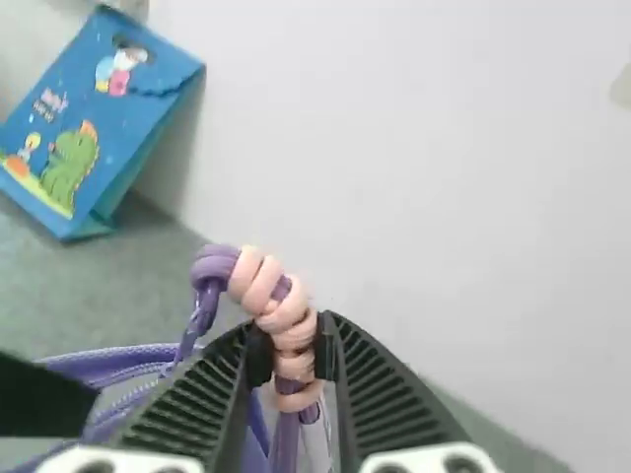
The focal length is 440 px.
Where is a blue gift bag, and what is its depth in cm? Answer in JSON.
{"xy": [77, 140], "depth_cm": 55.0}
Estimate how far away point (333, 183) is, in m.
0.507
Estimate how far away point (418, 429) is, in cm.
8.1
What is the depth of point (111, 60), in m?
0.564
